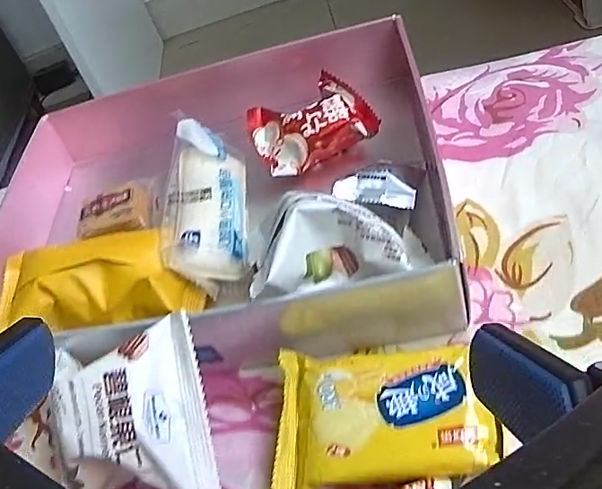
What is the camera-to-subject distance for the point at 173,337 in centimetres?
26.7

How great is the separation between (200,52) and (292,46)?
830 mm

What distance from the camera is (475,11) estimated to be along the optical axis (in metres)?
1.013

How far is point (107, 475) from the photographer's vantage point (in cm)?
25.1

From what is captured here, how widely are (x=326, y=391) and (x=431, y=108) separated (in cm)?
19.9

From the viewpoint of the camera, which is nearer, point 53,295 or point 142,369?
point 142,369

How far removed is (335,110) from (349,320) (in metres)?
0.132

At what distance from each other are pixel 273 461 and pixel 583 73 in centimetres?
27.9

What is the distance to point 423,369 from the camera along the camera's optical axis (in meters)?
0.252

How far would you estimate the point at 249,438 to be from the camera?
0.910 ft

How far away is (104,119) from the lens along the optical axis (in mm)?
432

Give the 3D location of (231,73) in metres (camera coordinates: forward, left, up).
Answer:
(0.408, 0.044, 0.107)

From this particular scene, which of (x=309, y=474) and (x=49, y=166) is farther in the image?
(x=49, y=166)

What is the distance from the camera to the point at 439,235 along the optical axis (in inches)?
11.82

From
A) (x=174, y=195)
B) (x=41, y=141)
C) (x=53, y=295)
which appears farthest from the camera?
(x=41, y=141)

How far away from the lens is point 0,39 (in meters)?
1.075

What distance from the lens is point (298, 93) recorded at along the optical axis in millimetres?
417

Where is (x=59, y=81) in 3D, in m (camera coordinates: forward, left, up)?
(1.185, 0.460, 0.305)

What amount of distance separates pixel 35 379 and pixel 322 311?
0.163 m

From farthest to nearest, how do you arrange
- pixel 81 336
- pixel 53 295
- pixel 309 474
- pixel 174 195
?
pixel 174 195 > pixel 53 295 > pixel 81 336 > pixel 309 474

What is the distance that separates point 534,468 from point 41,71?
1273mm

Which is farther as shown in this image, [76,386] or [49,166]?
[49,166]

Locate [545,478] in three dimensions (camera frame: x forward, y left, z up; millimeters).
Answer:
(67, -27, -26)
